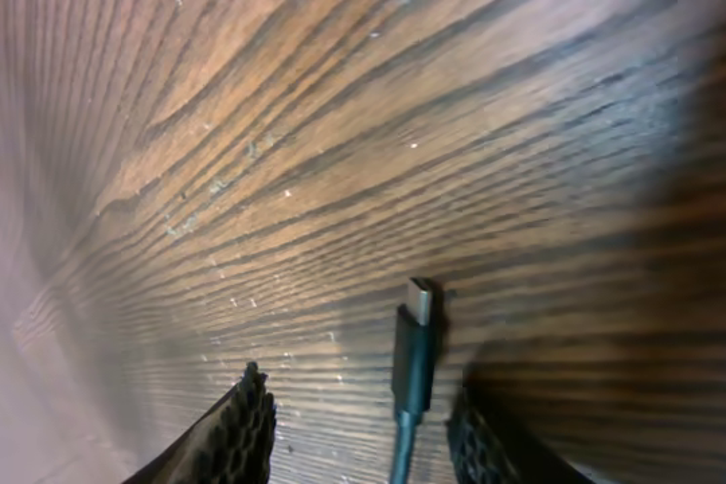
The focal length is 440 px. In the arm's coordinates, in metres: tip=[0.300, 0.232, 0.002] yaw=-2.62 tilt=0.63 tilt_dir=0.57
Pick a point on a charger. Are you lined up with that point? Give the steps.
Charger: pixel (414, 352)
Where the gripper would land if it went straight down: (389, 382)
Offset right in the image ~ 0.005 m
Offset up in the image ~ 0.010 m
Image right, in the arm's axes = (cos(yaw), sin(yaw)) = (cos(-2.62), sin(-2.62)) = (-0.867, -0.498)
Image up, in the arm's axes = (-sin(yaw), cos(yaw)) = (0.498, -0.867)
Move = offset right * image right + offset up * image up = 0.005 * (-0.867, -0.498) + 0.010 * (0.498, -0.867) = (0.001, -0.011) m
New position = tip + move = (0.300, 0.232) + (0.001, -0.011) = (0.301, 0.221) m
Distance to move = sqrt(0.001**2 + (-0.011)**2) = 0.011 m
Lined up (within 0.02 m)? 0.011 < 0.02, so yes
